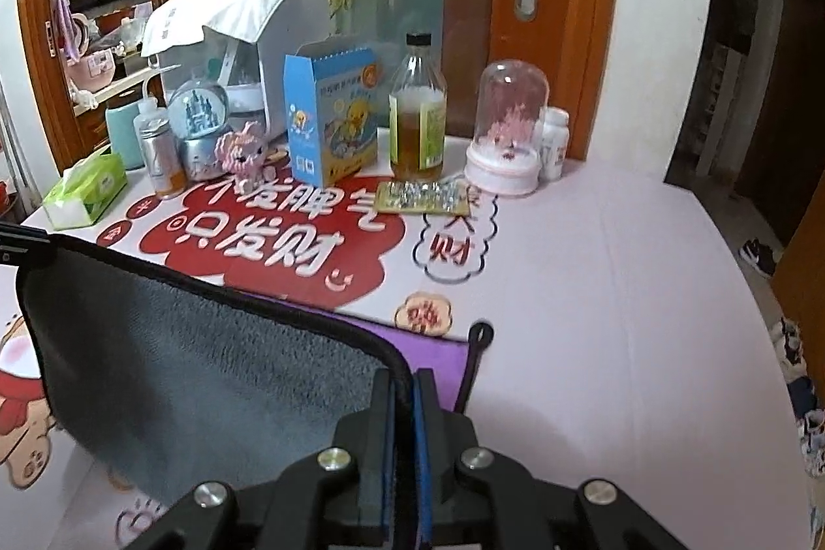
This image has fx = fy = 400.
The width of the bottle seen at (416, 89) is 7 cm.
